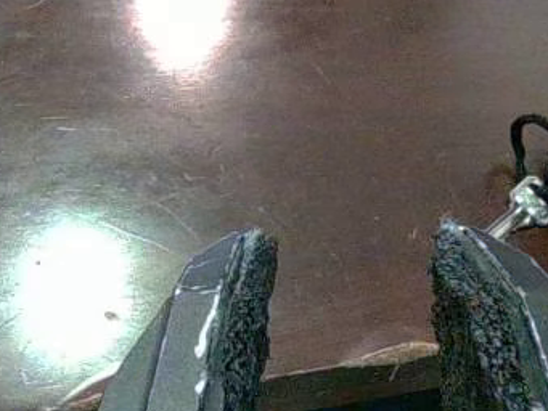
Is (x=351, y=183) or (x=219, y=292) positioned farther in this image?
(x=351, y=183)

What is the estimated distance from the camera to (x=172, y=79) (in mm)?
253

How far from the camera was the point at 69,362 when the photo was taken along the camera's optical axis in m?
0.172

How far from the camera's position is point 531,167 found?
24.1 cm

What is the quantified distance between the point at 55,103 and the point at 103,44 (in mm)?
40

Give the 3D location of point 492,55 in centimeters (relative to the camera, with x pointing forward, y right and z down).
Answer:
(29.3, 9.8, -6.8)

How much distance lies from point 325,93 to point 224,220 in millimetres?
78

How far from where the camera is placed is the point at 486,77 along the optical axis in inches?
11.02

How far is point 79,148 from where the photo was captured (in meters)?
0.221

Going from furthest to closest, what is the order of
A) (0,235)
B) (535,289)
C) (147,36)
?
1. (147,36)
2. (0,235)
3. (535,289)

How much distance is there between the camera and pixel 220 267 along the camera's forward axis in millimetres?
95

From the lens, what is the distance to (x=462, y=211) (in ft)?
0.736

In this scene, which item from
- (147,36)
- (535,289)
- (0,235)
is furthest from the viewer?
(147,36)

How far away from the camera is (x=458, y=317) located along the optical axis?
0.304 ft

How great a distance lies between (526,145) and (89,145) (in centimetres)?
16.1

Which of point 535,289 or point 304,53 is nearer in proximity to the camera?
point 535,289

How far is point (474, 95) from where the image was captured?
26.9 cm

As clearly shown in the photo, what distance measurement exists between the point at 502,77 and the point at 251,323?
0.739 ft

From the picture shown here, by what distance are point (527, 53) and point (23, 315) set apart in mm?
240

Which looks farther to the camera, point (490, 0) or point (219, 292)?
point (490, 0)

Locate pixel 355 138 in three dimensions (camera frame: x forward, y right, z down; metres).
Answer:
(0.244, 0.030, -0.025)

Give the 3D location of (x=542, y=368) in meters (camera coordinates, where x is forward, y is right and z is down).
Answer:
(0.073, 0.029, 0.018)

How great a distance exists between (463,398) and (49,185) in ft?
0.520
